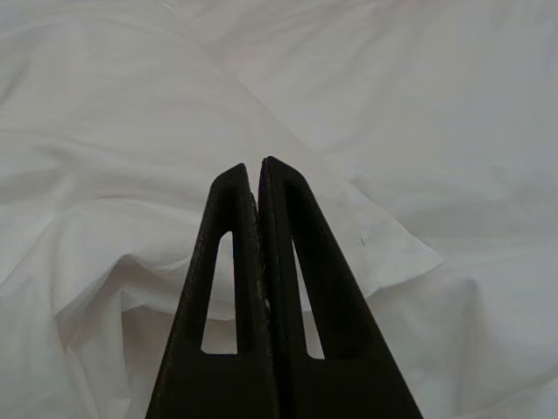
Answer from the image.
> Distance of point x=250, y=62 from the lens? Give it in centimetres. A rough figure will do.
Looks like 43 centimetres.
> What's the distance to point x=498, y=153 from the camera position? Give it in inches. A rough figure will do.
15 inches from the camera.
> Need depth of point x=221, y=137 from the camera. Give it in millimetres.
Its depth is about 292 millimetres.
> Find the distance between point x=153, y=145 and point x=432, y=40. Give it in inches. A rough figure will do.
Estimated: 10 inches.
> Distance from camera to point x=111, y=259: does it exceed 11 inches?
no
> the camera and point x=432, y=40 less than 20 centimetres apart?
no
